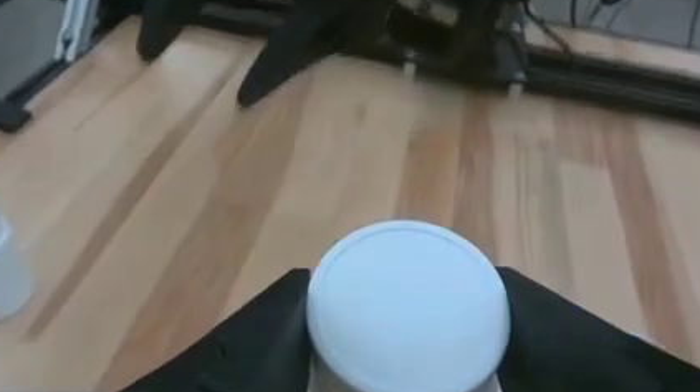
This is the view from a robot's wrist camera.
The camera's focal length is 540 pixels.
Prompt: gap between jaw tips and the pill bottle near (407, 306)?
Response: I'd put it at 18 millimetres.

